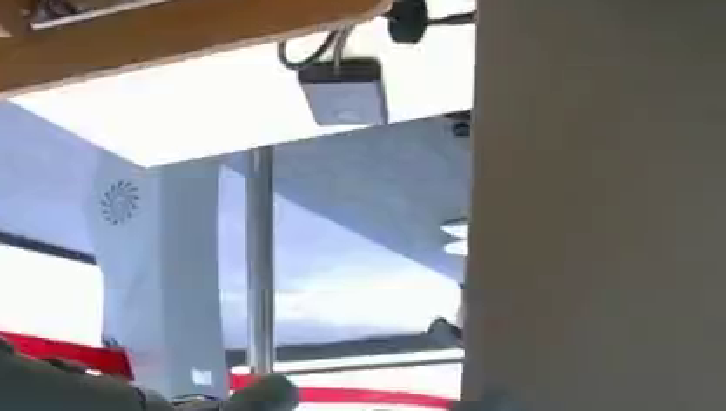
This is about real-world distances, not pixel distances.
1. Distance of the spot at <535, 223> relative to the spot at <26, 286>? Tell me briefly.
Estimated: 390.4 cm.
2. Distance of the spot at <457, 56> relative to the spot at <147, 364>? Tell me briefly.
Estimated: 111.7 cm.
3. Distance of the spot at <119, 248> relative to the spot at <658, 68>? Tell me briefly.
Estimated: 138.7 cm.
4. What's the distance to the spot at <457, 56> from the camera position? Tell me briefly.
About 45.7 cm from the camera.
5. Is the spot at <26, 286> more in the foreground than the spot at <695, 46>? Return a boolean.
false
6. Tell me if the spot at <658, 68> is beyond 50 cm from the camera. Return a boolean.
false
7. What's farther from the viewpoint: the spot at <535, 223> or the spot at <119, 248>? Tell me briefly.
My answer is the spot at <119, 248>.
